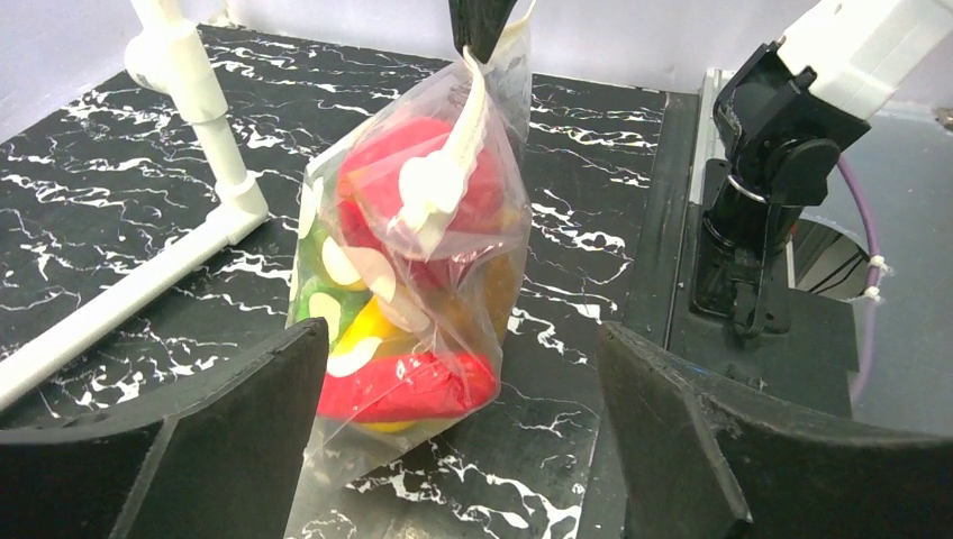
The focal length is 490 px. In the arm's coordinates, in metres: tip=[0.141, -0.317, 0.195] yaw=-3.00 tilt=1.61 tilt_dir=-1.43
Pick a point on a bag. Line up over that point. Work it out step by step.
Bag: pixel (415, 218)
Where the gripper would land: (470, 511)
Error right in the image ≈ -0.015 m
Error up in the image ≈ 0.041 m
Image right, in the arm's axes = (cos(yaw), sin(yaw)) = (cos(-3.00), sin(-3.00)) = (-0.990, -0.141)
Image up, in the arm's axes = (-sin(yaw), cos(yaw)) = (0.141, -0.990)
Move = error right × image right + error up × image up = -0.015 × (-0.990, -0.141) + 0.041 × (0.141, -0.990) = (0.021, -0.038) m
New position = tip + move = (0.141, -0.317) + (0.021, -0.038) = (0.162, -0.355) m
Distance to move = √(0.021² + (-0.038)²) = 0.043 m
Lined up already (within 0.02 m)? 0.043 ≥ 0.02, so no
